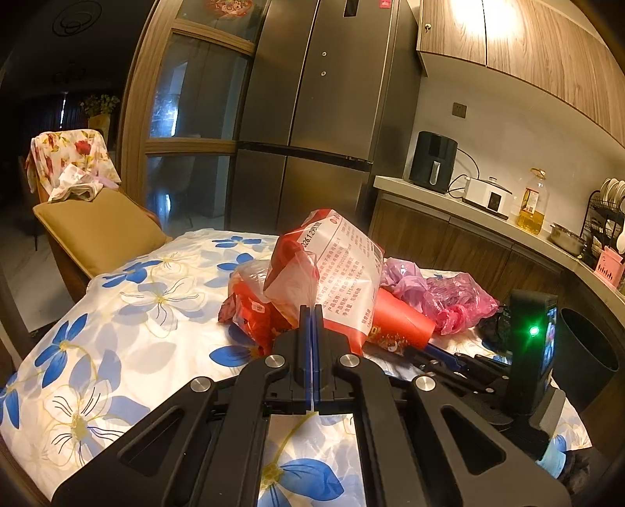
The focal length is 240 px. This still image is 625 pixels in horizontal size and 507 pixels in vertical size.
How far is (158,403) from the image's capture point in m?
0.13

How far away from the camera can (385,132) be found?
0.86m

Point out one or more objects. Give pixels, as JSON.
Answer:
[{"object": "dark bin", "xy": [586, 351]}]

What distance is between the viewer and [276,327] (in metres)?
0.18

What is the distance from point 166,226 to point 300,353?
121.7 cm

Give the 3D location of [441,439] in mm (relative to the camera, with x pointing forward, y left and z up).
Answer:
(42, -34, -48)

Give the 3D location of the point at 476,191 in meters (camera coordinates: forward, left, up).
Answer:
(0.926, -0.787, 0.304)

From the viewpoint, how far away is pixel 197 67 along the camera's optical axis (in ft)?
2.57

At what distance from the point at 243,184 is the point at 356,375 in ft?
4.02

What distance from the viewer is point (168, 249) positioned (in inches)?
15.80

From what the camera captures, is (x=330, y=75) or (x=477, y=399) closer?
(x=477, y=399)

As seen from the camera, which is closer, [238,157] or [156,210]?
[156,210]

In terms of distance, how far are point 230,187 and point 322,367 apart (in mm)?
1303

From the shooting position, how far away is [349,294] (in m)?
0.14

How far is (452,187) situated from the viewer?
114.3 cm

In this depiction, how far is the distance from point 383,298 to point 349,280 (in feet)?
0.32

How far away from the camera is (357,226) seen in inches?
37.46

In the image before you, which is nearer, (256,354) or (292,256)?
(292,256)
